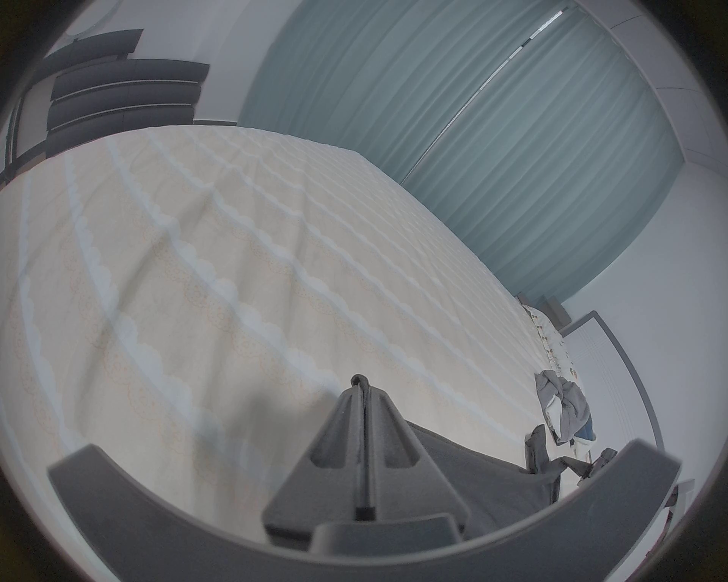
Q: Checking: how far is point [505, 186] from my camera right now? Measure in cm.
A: 107.7 cm.
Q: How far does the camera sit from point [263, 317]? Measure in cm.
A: 14.9 cm.
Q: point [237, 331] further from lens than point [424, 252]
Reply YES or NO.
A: NO.
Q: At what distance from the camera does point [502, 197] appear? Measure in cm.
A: 111.9 cm.
